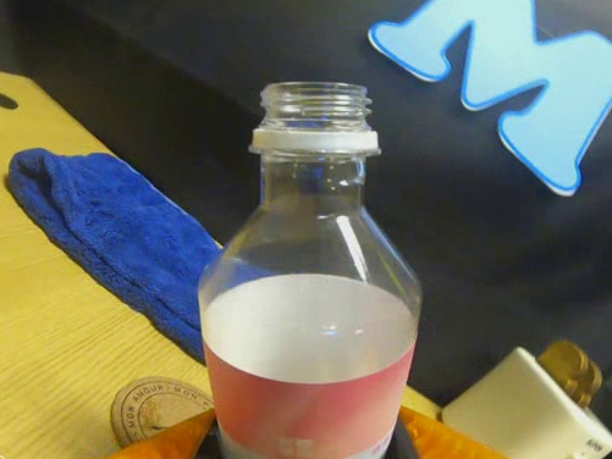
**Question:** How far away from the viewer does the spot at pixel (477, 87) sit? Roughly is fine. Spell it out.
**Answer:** Forty-three centimetres.

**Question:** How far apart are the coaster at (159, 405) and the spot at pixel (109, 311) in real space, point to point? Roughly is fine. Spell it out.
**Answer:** Nine centimetres.

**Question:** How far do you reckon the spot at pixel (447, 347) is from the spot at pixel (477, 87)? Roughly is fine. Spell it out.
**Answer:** Thirty-nine centimetres.

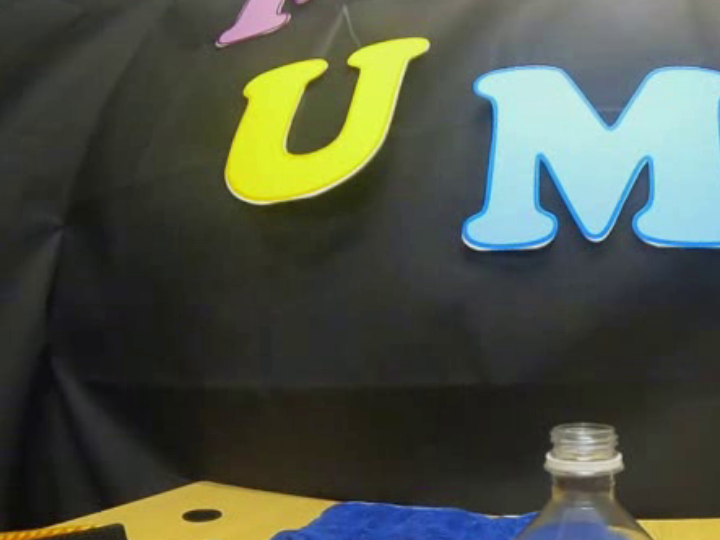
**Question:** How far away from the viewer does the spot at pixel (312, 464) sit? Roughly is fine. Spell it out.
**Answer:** Sixty-seven centimetres.

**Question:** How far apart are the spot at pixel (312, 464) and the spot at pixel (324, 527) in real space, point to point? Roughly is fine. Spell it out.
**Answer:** Twenty-three centimetres.

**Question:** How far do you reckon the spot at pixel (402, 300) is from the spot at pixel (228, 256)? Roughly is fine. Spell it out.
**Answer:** Thirty-one centimetres.

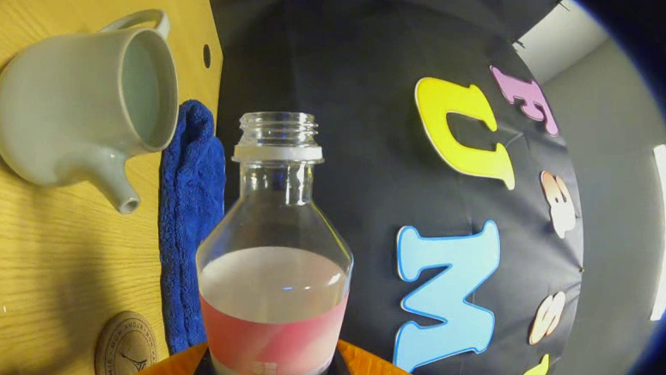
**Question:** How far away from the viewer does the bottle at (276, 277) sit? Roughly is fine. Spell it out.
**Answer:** Seven centimetres.

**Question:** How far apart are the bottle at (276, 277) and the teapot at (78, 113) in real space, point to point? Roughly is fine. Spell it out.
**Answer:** Eight centimetres.

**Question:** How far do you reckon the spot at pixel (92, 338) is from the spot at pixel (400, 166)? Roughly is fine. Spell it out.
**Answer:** Fifty-five centimetres.

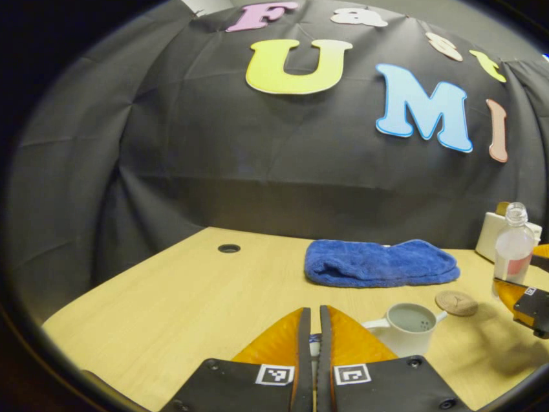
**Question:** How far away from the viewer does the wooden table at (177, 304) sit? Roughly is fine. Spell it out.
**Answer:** Twenty-seven centimetres.

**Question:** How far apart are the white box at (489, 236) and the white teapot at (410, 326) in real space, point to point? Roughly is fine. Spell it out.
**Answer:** Fifty-eight centimetres.

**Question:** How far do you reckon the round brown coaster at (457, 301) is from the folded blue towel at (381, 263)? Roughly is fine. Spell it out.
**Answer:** Nineteen centimetres.

